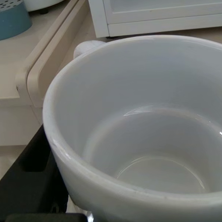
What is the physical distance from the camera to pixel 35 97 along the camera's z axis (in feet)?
1.059

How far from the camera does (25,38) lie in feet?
1.582

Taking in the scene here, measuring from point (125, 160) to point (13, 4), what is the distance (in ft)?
1.600

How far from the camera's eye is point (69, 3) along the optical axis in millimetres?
523

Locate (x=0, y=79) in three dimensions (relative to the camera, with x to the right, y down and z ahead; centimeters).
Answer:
(-16.2, -4.6, 37.6)

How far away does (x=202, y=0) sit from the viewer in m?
0.366

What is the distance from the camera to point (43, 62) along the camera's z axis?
34.0 centimetres

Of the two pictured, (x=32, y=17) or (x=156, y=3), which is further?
(x=32, y=17)

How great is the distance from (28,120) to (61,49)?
0.395 feet

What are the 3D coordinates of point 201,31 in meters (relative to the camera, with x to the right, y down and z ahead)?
(0.152, -0.134, 0.388)

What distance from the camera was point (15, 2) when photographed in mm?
515

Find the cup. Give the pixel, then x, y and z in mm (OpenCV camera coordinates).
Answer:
[174, 132], at (35, 12, 128)

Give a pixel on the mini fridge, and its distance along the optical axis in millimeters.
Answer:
(207, 4), 354 millimeters

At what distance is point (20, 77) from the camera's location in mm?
319

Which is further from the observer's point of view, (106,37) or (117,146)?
(106,37)

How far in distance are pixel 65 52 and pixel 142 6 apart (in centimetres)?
14.6

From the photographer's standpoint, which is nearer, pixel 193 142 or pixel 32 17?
pixel 193 142

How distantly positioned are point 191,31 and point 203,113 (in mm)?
314

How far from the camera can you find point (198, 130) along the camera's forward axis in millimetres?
122
